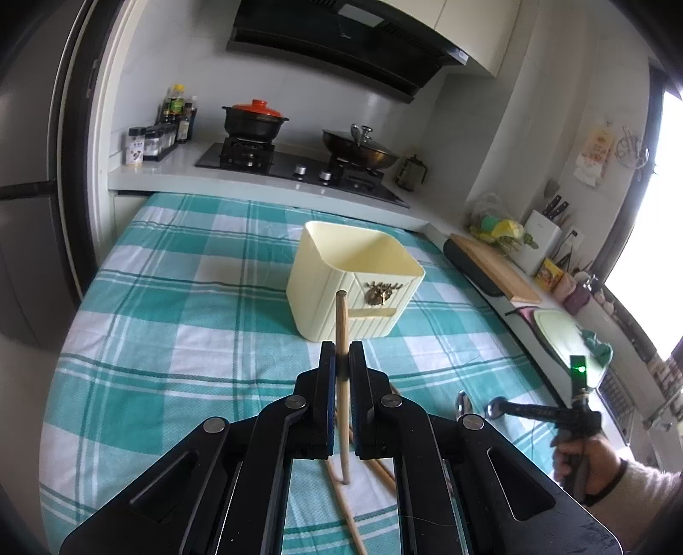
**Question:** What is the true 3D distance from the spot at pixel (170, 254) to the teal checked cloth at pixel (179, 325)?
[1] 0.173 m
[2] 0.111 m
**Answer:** 1

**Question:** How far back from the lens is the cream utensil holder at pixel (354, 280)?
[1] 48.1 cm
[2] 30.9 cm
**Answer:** 2

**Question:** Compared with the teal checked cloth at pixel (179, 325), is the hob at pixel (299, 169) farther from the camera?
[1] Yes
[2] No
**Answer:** 1

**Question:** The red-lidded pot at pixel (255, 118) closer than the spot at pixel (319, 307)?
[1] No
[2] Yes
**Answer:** 1

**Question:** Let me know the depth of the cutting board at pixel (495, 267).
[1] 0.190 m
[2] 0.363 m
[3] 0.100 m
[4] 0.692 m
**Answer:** 4

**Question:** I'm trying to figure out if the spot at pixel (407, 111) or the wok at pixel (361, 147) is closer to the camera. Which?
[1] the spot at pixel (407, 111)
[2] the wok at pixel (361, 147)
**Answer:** 2

